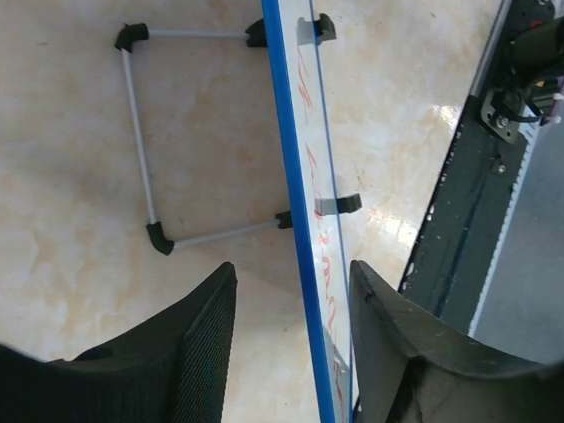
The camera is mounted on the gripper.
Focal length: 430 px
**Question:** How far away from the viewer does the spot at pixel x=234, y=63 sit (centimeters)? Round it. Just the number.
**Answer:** 34

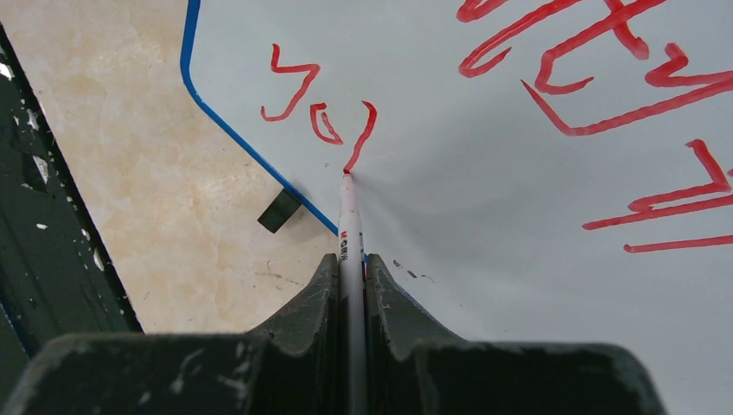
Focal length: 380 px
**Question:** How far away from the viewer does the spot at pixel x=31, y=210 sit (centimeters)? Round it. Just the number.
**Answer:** 23

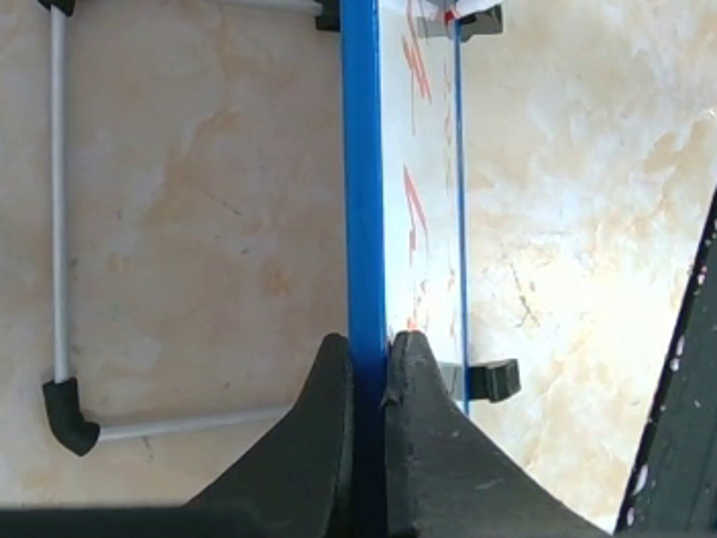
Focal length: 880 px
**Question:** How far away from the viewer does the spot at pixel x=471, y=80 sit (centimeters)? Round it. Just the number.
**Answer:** 37

